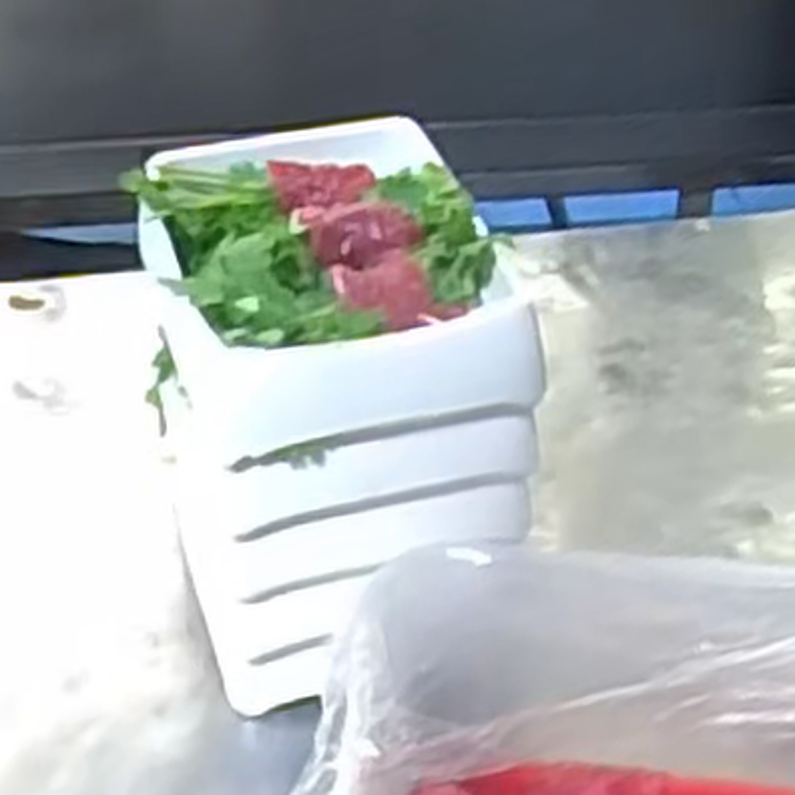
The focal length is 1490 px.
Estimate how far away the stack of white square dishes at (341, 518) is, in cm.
62.3
